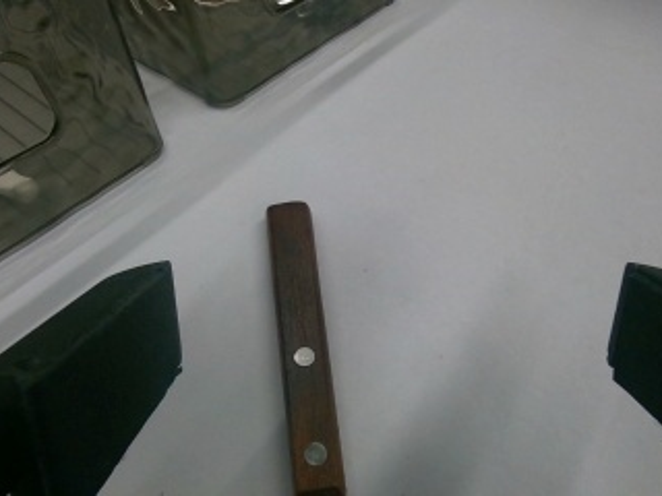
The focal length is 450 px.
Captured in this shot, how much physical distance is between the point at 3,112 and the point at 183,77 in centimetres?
8.9

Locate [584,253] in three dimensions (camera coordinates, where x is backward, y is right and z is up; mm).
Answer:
(-166, 97, -2)

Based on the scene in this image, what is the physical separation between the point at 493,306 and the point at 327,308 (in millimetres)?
57

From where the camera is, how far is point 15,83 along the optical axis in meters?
0.137

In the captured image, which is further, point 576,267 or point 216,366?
point 576,267

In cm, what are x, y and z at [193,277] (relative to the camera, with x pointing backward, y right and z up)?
(-16.0, -4.8, -1.1)

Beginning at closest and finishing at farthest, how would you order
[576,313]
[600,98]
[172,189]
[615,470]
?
[615,470] < [576,313] < [172,189] < [600,98]

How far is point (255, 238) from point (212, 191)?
31 mm

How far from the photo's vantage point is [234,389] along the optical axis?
137mm

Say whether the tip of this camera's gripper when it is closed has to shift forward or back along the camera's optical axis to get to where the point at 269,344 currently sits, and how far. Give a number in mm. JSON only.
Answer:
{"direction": "forward", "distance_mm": 33}

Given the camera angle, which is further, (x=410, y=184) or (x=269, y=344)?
(x=410, y=184)

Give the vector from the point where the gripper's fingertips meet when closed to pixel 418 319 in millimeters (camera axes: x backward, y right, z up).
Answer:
(-37, 15, -17)

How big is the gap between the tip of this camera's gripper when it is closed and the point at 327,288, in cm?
4.8

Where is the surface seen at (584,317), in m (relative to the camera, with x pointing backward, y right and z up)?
(-0.151, 0.088, -0.024)

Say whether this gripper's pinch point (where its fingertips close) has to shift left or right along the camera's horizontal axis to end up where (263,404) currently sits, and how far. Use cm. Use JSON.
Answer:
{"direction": "left", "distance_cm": 3.5}

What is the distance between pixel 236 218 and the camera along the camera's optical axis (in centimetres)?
17.6

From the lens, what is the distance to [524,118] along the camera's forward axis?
213 millimetres

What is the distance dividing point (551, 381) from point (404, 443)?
0.168ft

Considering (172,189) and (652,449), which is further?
(172,189)

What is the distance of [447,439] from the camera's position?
5.04 inches

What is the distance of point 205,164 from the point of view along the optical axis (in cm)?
19.3

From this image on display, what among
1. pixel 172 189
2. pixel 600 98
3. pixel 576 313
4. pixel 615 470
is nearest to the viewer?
pixel 615 470

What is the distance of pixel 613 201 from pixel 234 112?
0.564 ft

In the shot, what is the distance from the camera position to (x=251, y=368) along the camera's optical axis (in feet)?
0.462

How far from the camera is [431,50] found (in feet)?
0.805

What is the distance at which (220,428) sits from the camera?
130 mm

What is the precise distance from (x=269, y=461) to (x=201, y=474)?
1.9 cm
